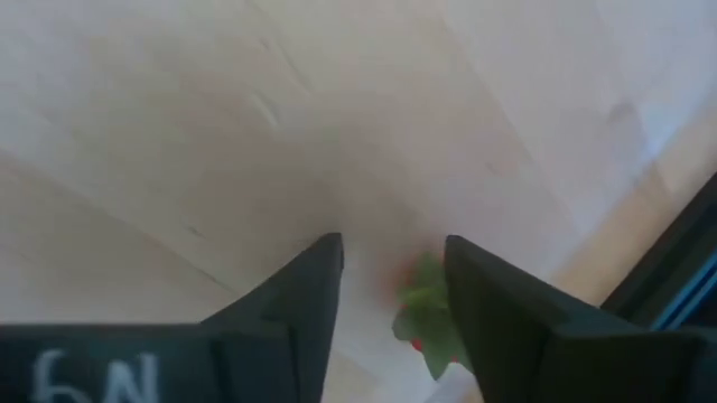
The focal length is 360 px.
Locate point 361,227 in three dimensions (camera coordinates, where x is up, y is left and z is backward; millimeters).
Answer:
(-9, -1, -111)

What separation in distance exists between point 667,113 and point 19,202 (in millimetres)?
212

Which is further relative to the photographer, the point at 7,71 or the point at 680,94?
the point at 680,94

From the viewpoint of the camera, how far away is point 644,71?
0.432ft

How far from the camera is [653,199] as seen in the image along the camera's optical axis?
0.503ft

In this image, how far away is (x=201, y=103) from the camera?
87 millimetres

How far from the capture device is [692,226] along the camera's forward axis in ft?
0.506

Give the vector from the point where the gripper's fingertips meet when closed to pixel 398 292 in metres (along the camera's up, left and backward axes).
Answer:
(-0.013, -0.003, -0.013)

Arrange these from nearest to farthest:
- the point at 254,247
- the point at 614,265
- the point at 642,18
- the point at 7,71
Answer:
the point at 7,71 < the point at 254,247 < the point at 642,18 < the point at 614,265

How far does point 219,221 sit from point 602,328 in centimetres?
8.7

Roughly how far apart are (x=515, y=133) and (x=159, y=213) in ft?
0.362

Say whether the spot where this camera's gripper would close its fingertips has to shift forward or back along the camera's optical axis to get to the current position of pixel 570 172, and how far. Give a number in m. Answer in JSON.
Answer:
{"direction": "forward", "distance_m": 0.025}

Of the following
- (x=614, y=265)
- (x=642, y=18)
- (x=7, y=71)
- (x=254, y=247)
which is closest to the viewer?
(x=7, y=71)

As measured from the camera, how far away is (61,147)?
0.080 meters

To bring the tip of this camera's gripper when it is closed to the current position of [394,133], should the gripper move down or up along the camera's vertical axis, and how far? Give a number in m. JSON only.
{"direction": "up", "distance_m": 0.038}

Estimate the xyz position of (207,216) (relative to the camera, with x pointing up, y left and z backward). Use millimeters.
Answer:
(-5, 39, -95)

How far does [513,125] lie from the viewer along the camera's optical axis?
0.391 feet

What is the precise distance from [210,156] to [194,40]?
0.027m

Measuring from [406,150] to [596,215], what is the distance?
92mm

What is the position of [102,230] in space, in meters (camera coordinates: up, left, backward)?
(-0.008, 0.062, -0.087)

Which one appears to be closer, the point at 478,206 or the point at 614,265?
the point at 478,206

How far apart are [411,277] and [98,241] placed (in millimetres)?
90

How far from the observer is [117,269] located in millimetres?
91

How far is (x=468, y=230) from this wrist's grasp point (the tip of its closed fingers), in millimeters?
33

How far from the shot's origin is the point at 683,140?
0.150m

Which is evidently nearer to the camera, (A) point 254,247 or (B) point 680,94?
(A) point 254,247

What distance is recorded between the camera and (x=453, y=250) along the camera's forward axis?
98mm
